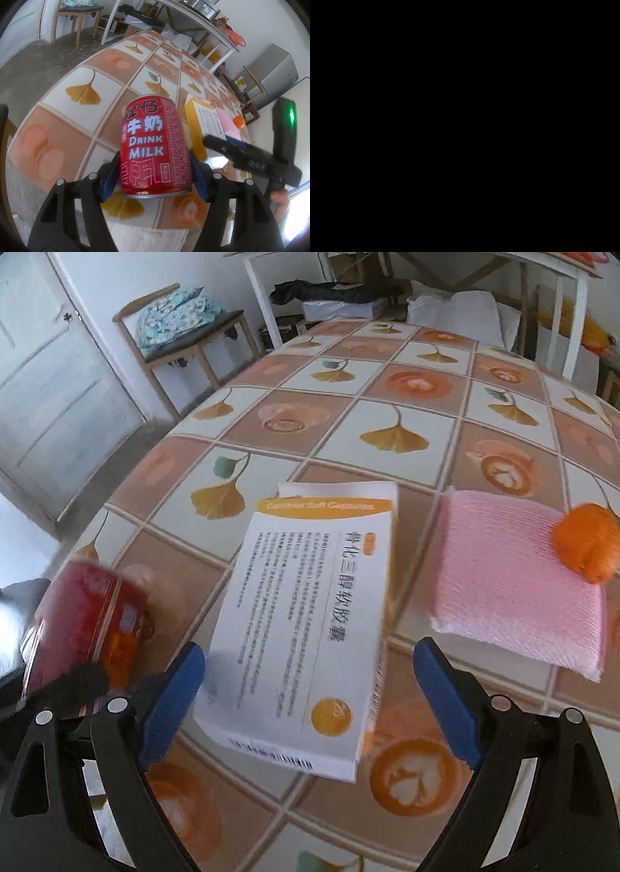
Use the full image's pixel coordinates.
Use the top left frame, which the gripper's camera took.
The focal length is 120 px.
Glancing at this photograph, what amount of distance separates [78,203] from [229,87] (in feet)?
4.56

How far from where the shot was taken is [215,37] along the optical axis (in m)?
1.54

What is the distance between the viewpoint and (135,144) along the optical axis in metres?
0.09

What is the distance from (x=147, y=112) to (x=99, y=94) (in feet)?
0.29

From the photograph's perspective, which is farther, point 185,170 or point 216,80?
point 216,80

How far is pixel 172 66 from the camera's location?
0.32 meters

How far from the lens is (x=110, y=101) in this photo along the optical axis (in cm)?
15.2

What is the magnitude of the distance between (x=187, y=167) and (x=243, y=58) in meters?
2.61

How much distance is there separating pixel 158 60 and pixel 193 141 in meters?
0.23

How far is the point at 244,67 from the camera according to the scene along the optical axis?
3.547 ft

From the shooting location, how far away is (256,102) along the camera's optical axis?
1.53 metres

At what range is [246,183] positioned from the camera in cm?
6.1

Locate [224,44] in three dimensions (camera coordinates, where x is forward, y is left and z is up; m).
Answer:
(0.738, -0.598, 0.694)

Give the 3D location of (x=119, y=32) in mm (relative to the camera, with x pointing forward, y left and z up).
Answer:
(1303, 522, 1333)

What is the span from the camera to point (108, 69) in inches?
7.02

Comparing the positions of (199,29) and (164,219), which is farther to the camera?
(199,29)

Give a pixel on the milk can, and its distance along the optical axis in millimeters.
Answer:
(155, 147), 85 millimeters
